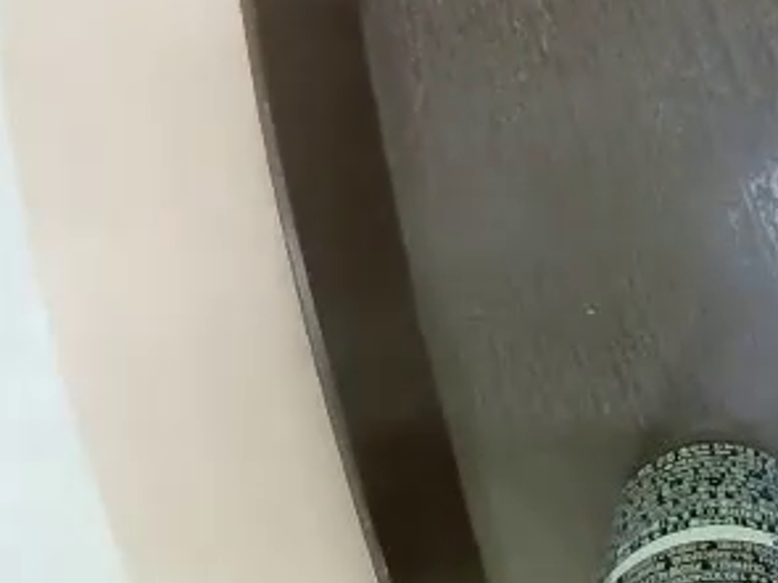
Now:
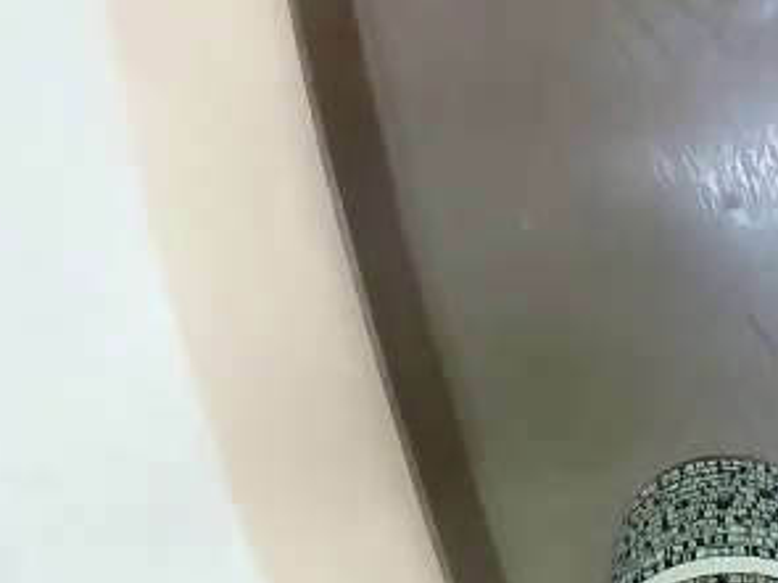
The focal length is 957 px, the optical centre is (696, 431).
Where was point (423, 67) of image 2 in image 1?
[510, 330]
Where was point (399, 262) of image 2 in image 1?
out of view
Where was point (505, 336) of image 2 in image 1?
out of view
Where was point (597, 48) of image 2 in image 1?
out of view
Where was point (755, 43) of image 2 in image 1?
out of view
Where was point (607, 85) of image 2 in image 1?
out of view
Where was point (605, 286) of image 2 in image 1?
out of view
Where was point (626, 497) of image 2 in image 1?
out of view
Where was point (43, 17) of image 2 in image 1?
out of view
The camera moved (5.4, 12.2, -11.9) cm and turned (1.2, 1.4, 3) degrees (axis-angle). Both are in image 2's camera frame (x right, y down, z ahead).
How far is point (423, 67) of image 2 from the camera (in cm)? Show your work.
Same point in image 1: (510, 330)
Lens distortion: too large to triangulate
Estimated depth ≈ 33.7 cm
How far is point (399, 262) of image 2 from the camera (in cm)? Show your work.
Same point in image 1: out of view, so can't triangulate
Estimated depth ≈ 35.3 cm
